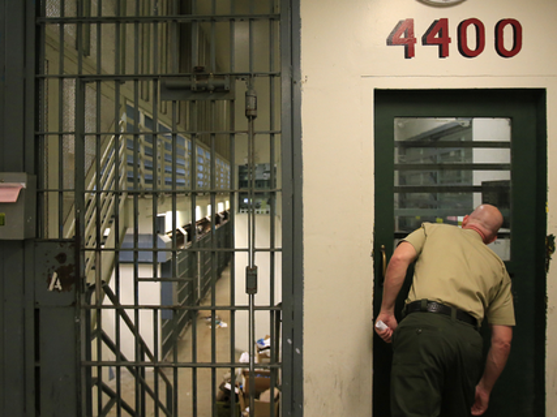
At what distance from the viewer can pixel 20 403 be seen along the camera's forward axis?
2.21 meters

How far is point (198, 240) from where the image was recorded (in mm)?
6432

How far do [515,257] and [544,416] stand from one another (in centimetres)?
94

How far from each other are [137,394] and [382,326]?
1.44 metres

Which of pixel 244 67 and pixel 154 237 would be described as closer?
pixel 154 237

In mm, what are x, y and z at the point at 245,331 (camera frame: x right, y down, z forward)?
(-483, 1791, 5641)

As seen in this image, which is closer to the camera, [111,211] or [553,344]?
[553,344]

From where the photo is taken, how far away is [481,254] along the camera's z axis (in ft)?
7.32

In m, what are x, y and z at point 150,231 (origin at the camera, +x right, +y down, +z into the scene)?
(-1.59, 0.28, 4.74)

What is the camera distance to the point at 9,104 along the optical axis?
2191 millimetres

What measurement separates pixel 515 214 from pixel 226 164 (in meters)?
6.10

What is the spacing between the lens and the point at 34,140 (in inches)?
87.9

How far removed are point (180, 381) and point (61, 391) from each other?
9.41 feet

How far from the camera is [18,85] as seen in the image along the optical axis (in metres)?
2.19

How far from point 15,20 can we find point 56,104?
1079 mm

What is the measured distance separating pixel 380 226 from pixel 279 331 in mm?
889

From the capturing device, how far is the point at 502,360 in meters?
2.25

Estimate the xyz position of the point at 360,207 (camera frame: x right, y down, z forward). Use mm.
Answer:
(473, -4, 2302)

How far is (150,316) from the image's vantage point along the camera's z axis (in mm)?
5066

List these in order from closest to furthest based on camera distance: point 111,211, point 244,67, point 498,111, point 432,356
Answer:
point 432,356 → point 498,111 → point 111,211 → point 244,67

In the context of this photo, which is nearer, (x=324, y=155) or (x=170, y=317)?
(x=324, y=155)

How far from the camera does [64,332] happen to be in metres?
2.22

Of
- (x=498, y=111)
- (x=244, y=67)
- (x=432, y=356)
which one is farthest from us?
(x=244, y=67)
